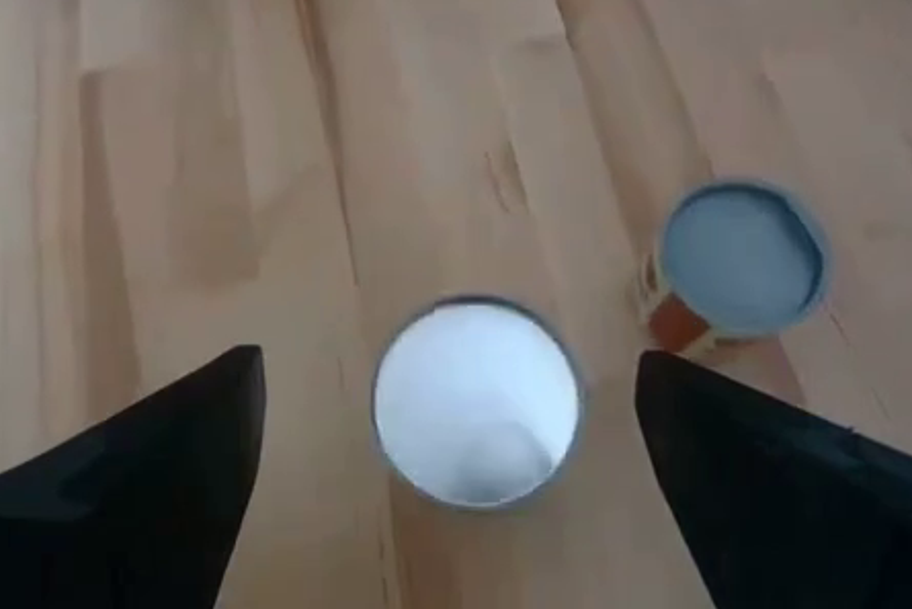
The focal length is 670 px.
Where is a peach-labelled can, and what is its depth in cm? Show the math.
Location: (732, 286)
Opposite edges: (700, 189), (755, 340)
Size in pixels = sqrt((755 - 700)**2 + (340 - 189)**2) = 161 px
Real size ~ 6.4 cm
Distance = focal length * real size / size in pixels = 670 * 6.4 / 161 = 26.6 cm
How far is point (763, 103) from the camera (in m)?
0.337
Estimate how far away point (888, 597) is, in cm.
6.0
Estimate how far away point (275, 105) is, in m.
0.364
